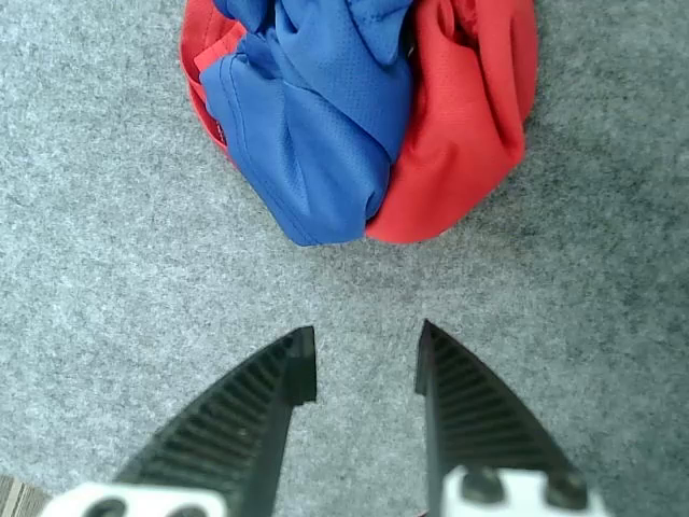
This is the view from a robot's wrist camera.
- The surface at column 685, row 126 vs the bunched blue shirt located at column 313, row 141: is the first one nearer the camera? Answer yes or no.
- no
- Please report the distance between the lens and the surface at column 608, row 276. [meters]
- Estimated at 0.236 m.
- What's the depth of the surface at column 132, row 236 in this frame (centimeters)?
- That's 25.6 cm.
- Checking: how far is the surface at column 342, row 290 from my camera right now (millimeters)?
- Depth: 249 mm.
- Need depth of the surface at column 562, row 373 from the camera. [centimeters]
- It's roughly 24.4 cm from the lens.
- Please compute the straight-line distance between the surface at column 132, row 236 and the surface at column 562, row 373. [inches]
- Looks like 9.1 in.
